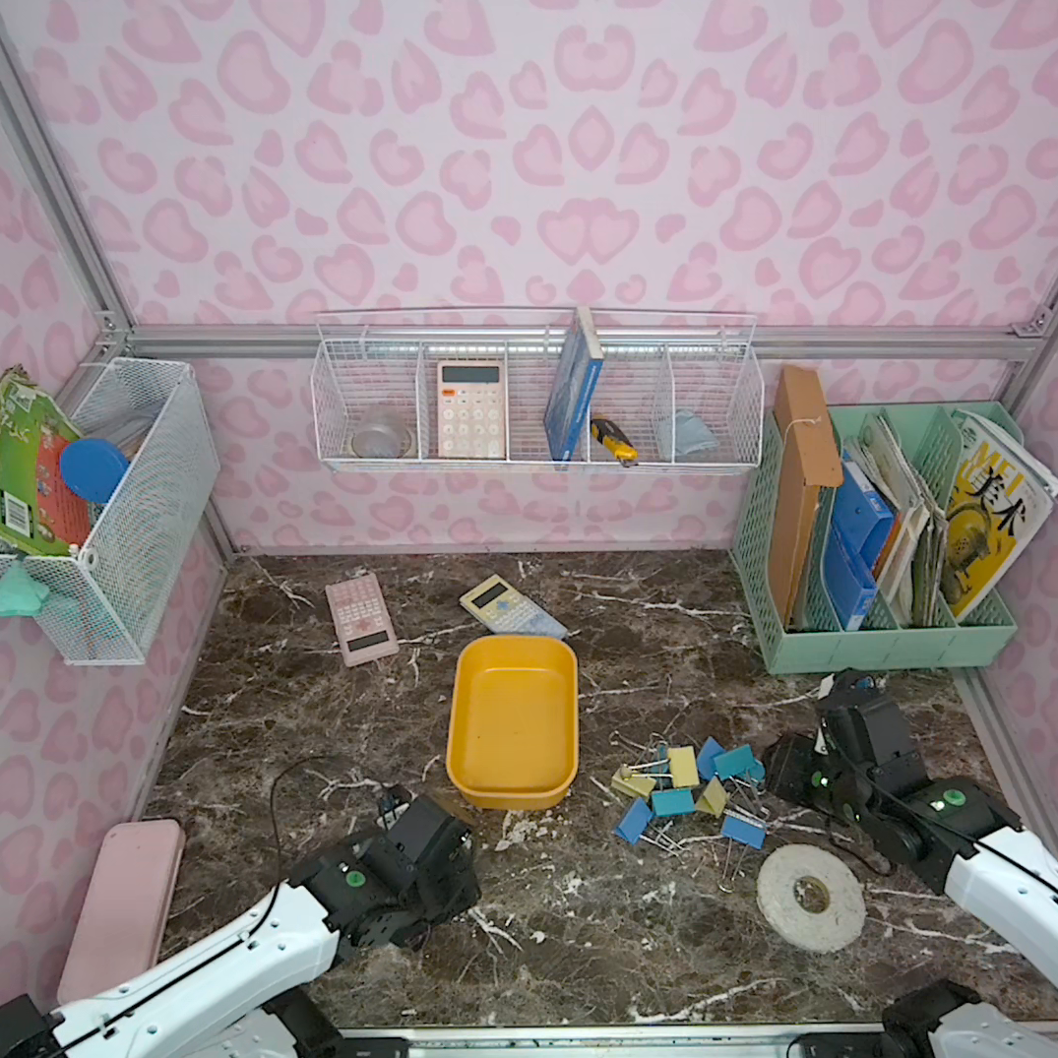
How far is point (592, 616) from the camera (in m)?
1.144
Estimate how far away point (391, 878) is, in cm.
63.7
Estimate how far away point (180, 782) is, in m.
0.971
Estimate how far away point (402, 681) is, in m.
1.071
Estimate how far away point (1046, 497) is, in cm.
92.4
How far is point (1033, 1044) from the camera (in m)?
0.575
